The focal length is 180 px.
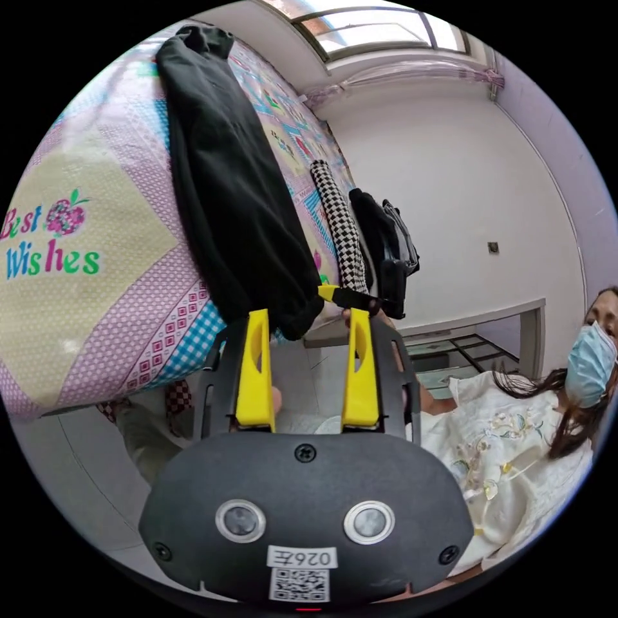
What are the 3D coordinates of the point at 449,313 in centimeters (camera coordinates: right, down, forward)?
(91.0, -1.4, 100.1)

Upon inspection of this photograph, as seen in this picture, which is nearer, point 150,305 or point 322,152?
point 150,305

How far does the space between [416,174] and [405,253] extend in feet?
3.261

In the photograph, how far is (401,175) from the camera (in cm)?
101.5

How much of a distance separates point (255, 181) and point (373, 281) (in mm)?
579

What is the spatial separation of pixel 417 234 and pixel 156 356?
139.0cm

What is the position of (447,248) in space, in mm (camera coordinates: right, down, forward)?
(899, -442, 959)

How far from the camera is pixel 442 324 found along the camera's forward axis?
1008 mm

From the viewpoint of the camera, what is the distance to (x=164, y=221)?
9.9 cm

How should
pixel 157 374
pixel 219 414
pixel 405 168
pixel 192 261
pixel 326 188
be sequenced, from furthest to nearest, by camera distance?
pixel 405 168 > pixel 326 188 > pixel 192 261 > pixel 157 374 > pixel 219 414

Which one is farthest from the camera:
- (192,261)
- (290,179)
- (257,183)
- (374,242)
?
(374,242)

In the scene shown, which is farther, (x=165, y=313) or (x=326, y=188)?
(x=326, y=188)

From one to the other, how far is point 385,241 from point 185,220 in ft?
2.211

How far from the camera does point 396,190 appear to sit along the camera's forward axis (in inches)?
41.69

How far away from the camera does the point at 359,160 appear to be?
1.143 meters

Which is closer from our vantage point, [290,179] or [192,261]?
[192,261]

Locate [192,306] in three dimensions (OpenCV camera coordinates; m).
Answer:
(-0.089, -0.007, 0.118)

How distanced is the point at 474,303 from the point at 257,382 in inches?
54.34

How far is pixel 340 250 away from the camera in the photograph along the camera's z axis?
1.390 ft

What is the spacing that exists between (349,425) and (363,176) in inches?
64.40

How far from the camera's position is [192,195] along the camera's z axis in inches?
4.34

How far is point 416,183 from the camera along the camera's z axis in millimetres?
974

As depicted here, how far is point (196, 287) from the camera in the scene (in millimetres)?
125
